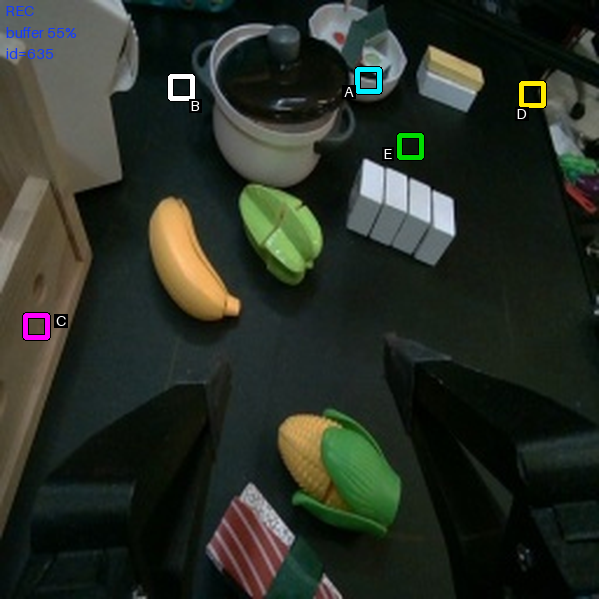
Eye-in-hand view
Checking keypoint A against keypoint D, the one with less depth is keypoint A.
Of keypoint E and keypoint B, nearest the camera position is keypoint B.
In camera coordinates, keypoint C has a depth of 0.22 m.
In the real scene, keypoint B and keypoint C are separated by 0.25 m, point to point.
